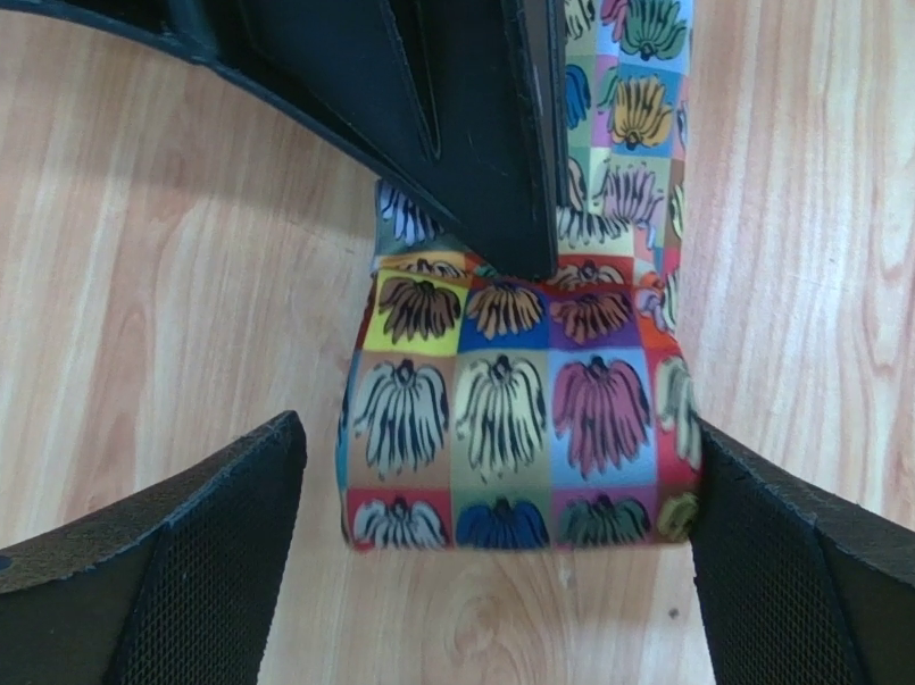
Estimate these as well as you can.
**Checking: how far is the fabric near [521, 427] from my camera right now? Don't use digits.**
One hundred twenty-three millimetres.

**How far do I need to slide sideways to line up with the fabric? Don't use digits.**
Five millimetres to the right.

